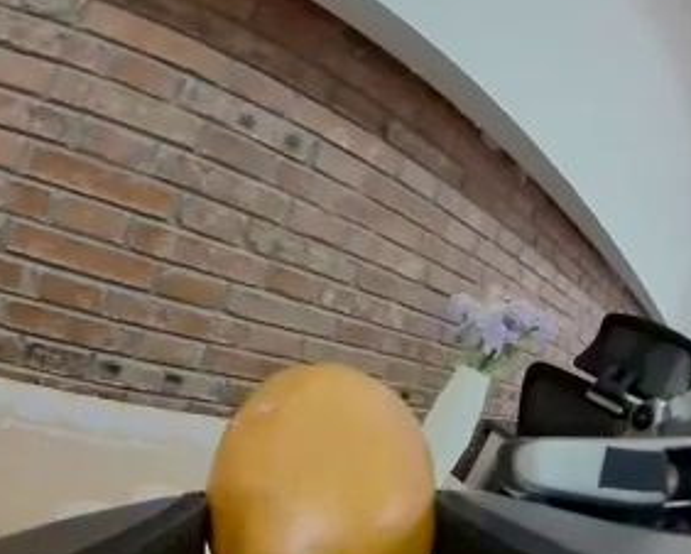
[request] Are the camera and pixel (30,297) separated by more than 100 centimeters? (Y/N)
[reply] N
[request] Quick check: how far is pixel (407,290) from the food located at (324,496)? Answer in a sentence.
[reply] I get 77.3 centimeters.
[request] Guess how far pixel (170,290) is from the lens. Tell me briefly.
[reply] About 57.4 centimeters from the camera.
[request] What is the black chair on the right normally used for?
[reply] Sitting on
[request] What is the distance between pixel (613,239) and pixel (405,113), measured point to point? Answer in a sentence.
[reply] It comes to 81.0 centimeters.
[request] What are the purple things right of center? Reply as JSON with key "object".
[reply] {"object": "flowers"}
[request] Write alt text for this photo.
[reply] A gripper holds a round orange object in front of a brick wall, with a vase to the right.
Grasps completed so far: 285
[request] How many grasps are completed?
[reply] 285 grasps
